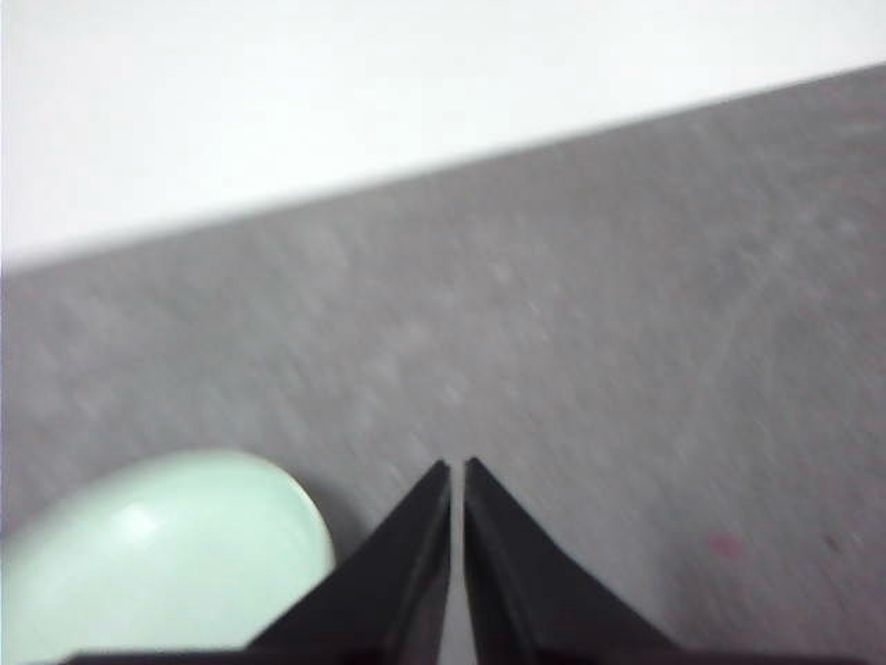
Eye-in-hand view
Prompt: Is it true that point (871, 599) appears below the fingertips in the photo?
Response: yes

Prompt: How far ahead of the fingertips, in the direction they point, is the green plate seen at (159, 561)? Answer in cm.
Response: 15

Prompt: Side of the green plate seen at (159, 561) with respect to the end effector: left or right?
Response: left

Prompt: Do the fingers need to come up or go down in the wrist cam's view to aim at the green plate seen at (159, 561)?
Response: down

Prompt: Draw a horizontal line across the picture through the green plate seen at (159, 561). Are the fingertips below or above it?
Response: above

